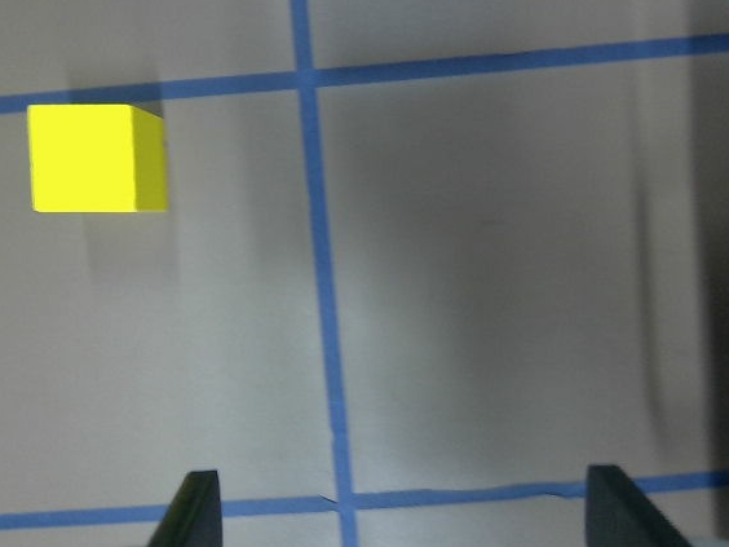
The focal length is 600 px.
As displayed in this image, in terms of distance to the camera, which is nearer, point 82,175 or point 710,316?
point 82,175

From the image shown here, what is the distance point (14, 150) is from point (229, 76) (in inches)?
4.97

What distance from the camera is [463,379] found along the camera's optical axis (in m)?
0.331

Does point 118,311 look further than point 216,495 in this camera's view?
Yes

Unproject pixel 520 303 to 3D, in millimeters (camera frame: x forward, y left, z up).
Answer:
(327, -84, -16)

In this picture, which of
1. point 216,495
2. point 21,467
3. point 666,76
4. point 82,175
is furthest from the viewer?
point 21,467

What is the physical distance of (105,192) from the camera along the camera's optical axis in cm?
28.6

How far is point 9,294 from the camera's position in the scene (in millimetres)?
332

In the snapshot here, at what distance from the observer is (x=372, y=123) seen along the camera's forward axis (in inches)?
12.65

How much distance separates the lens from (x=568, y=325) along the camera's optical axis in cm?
32.7

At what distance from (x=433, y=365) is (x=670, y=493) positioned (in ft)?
0.484

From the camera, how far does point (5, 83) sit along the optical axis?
0.323 meters

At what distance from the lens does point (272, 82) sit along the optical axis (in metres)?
0.321

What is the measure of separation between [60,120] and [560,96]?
25.3 centimetres

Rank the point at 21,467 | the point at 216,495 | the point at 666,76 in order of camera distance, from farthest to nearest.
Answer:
the point at 21,467, the point at 666,76, the point at 216,495

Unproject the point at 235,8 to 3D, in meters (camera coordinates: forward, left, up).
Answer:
(0.319, 0.069, 0.142)

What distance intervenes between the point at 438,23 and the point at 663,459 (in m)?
0.265

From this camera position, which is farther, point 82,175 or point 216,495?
point 82,175

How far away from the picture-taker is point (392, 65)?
31.9 cm

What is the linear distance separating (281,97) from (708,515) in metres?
0.327

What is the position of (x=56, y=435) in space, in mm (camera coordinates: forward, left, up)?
(338, 175, -92)

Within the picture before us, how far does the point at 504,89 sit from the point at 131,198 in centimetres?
19.9

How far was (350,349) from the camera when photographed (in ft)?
1.086
